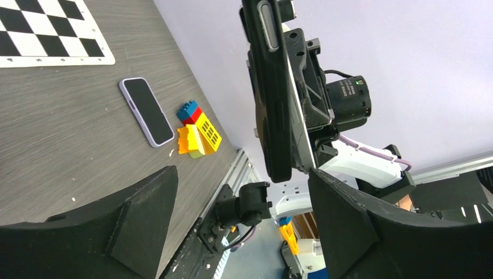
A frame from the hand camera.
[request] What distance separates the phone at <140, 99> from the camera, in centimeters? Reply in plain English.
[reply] From the lens, the phone at <140, 99> is about 52.2 centimeters away.
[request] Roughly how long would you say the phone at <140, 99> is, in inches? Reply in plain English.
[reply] The physical length of the phone at <140, 99> comes to roughly 6.0 inches.
